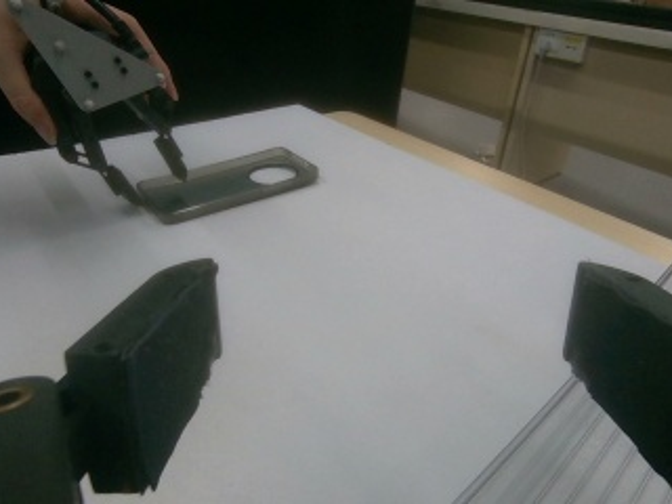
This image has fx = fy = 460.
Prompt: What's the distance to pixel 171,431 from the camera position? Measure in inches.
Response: 2.9 in

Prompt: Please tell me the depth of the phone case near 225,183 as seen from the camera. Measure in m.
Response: 0.455 m

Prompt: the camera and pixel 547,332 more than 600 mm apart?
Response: No

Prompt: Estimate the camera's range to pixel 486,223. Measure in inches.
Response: 16.5 in

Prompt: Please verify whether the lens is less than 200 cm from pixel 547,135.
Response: Yes

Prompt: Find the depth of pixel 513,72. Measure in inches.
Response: 67.2 in

